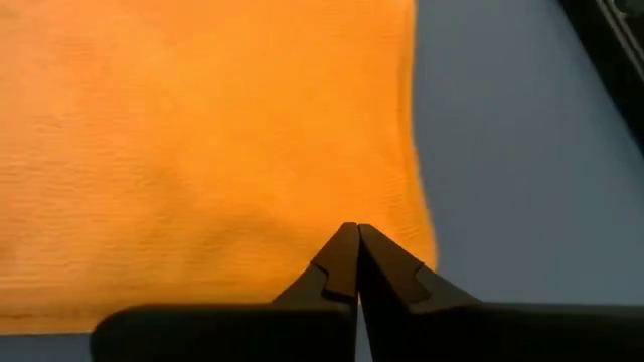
(1) What's the camera depth reading for the point at [167, 98]?
Solution: Roughly 136 millimetres.
(2) So how far away from us is the point at [293, 113] in this picture?
Solution: The depth is 150 millimetres.
(3) Of the point at [250, 218] and the point at [505, 121], which has the smaller depth?
Solution: The point at [250, 218] is closest.
(4) Q: distance between the point at [167, 98] and the point at [150, 270]?
Solution: Around 70 millimetres, point to point.
(5) Give me the range from the camera to the point at [150, 270].
Solution: 115 millimetres from the camera.
(6) Estimate the camera's range to the point at [184, 296].
Solution: About 115 millimetres.
